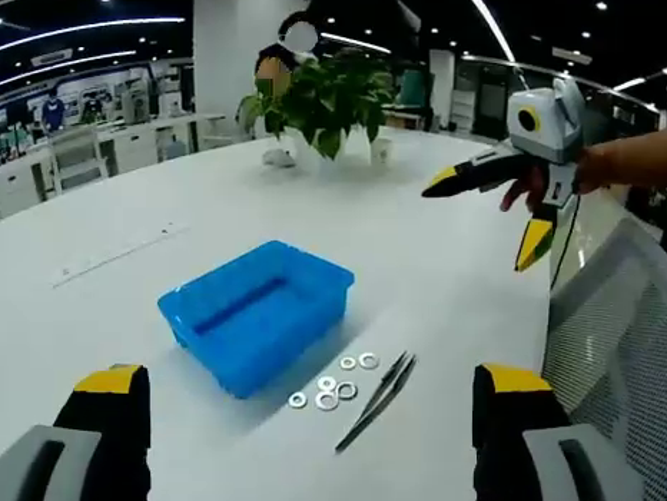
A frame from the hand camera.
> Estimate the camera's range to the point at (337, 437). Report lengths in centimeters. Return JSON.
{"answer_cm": 20.3}
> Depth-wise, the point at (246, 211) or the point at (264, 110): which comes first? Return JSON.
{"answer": "point at (246, 211)"}
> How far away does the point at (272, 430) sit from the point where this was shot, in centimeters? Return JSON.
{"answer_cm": 20.5}
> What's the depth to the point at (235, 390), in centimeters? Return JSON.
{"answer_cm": 21.5}
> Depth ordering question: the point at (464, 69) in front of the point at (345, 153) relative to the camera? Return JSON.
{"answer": false}
